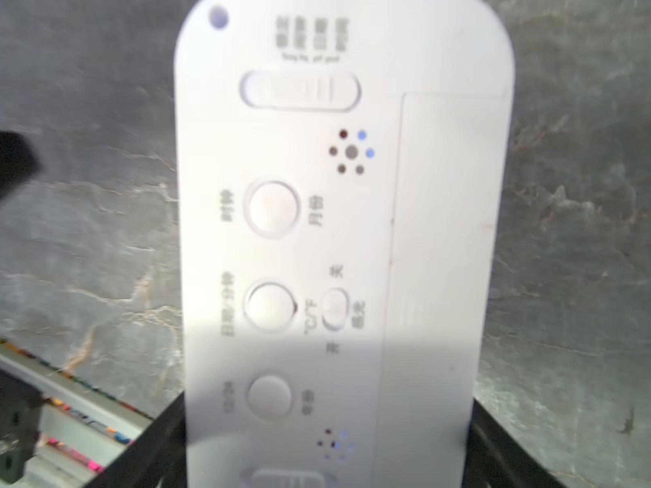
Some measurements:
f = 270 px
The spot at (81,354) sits 19.9 cm from the camera.
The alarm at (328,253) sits 6.6 cm from the camera.
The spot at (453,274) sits 6.7 cm from the camera.
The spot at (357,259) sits 6.6 cm from the camera.
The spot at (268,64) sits 5.9 cm from the camera.
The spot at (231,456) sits 7.5 cm from the camera.
